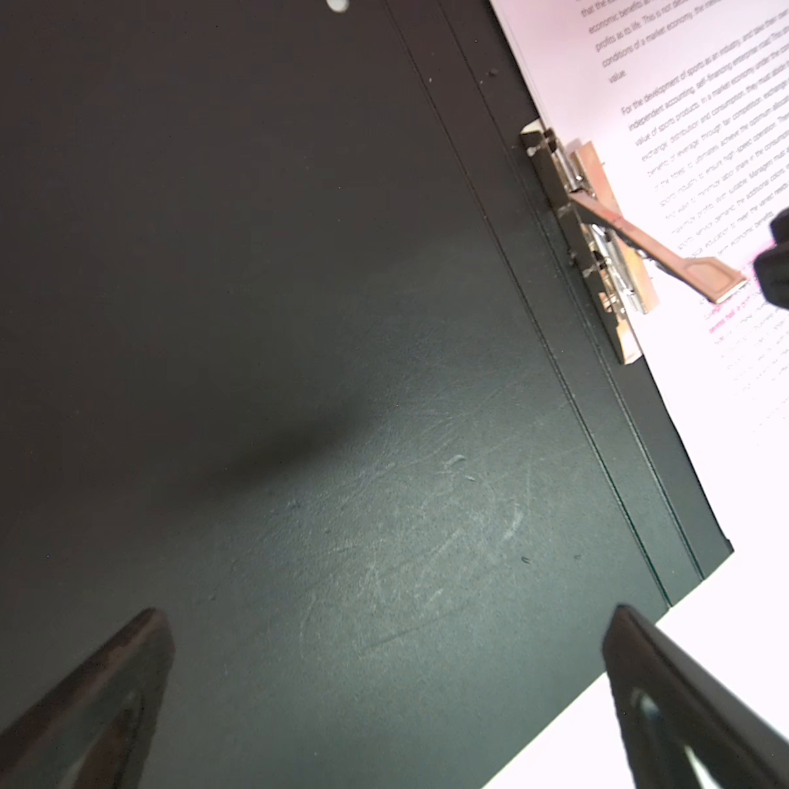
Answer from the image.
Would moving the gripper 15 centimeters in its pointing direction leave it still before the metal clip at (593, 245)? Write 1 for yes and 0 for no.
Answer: 0
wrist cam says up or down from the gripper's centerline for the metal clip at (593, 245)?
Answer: up
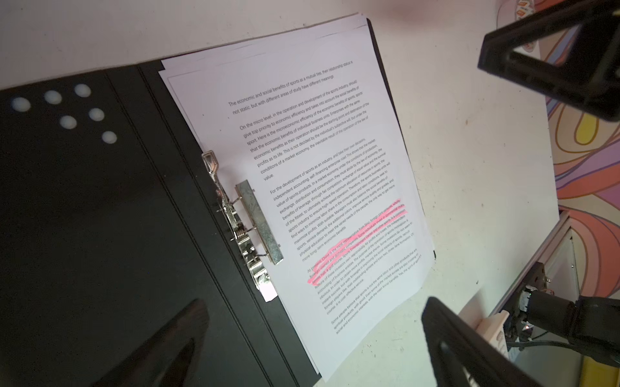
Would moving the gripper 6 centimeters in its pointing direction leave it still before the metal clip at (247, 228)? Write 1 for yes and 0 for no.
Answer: 1
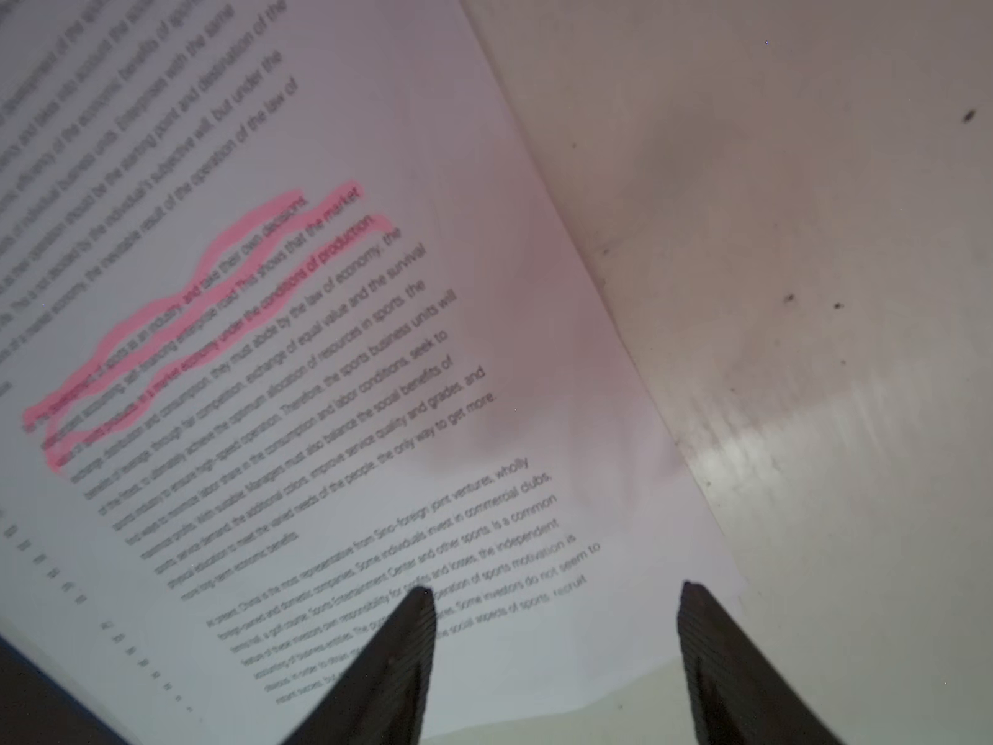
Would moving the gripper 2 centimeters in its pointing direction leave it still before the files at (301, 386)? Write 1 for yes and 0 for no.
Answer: 1
